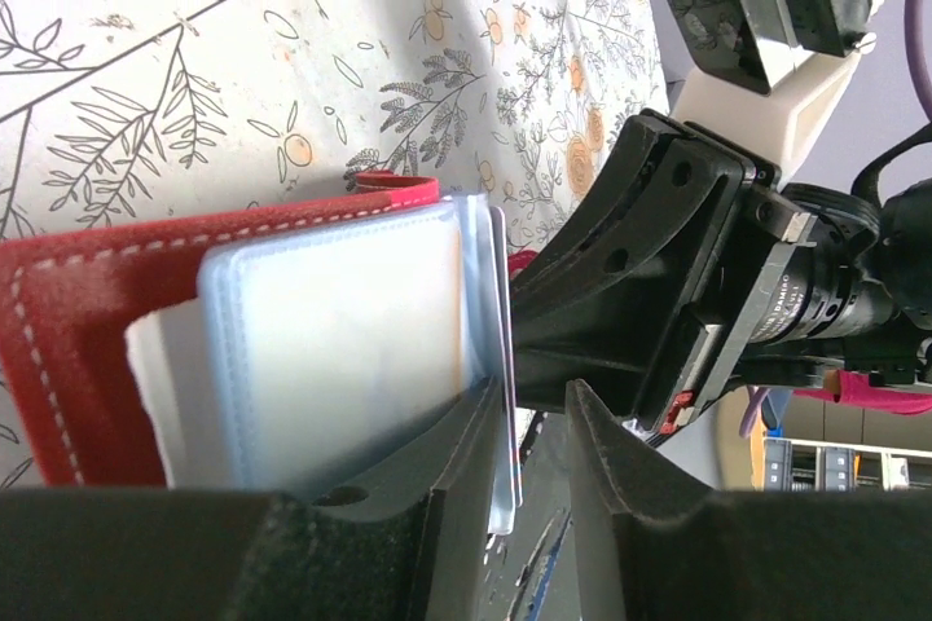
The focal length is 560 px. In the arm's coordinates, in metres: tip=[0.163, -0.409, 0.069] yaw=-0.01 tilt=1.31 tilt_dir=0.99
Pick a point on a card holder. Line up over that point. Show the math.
Card holder: pixel (78, 283)
Where the gripper would land: (357, 380)
Offset right in the picture ≈ -0.093 m
Offset up in the picture ≈ 0.018 m
Picture right, in the arm's axes = (cos(yaw), sin(yaw)) = (cos(-0.01), sin(-0.01)) = (1.000, -0.010)
Picture up, in the arm's axes = (-sin(yaw), cos(yaw)) = (0.010, 1.000)
Move = offset right × picture right + offset up × picture up = -0.093 × (1.000, -0.010) + 0.018 × (0.010, 1.000) = (-0.093, 0.019) m
Target = tip + move = (0.163, -0.409) + (-0.093, 0.019) = (0.070, -0.390) m
Length of the move = √((-0.093)² + 0.019²) = 0.095 m
Lined up before moving (within 0.02 m)? 0.095 ≥ 0.02, so no
